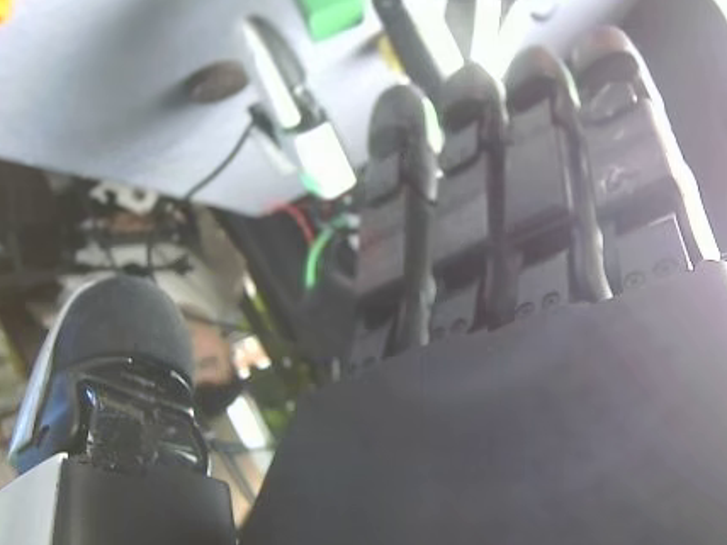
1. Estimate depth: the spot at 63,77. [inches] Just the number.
12.7
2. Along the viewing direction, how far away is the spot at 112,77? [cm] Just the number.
34.3
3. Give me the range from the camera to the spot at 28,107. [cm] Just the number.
33.5
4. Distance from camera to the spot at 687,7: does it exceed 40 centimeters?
Yep
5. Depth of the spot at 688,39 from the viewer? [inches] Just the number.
25.4
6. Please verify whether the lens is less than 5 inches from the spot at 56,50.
Nope
